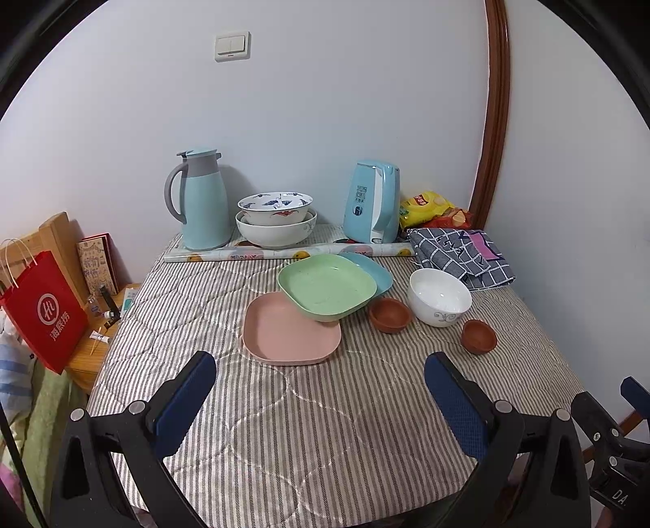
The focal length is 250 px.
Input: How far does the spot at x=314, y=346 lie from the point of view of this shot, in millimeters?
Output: approx. 362 millimeters
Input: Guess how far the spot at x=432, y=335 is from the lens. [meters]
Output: approx. 0.395 meters
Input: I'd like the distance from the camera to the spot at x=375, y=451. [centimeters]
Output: approx. 23.9 centimeters
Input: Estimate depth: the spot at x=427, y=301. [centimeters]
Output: approx. 44.0 centimeters
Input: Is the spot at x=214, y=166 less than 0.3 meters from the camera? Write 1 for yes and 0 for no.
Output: 0
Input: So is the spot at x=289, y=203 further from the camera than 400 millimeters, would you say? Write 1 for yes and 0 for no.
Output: 1
